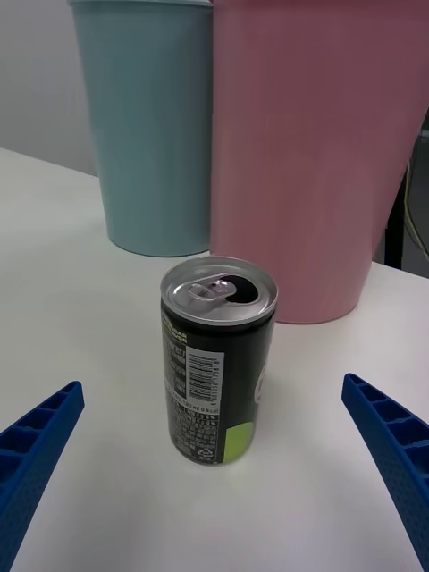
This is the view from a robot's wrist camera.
real length of the can? In cm, please. 11.1 cm
Would a 11 cm slot accommodate the can widthwise? Answer yes or no. yes
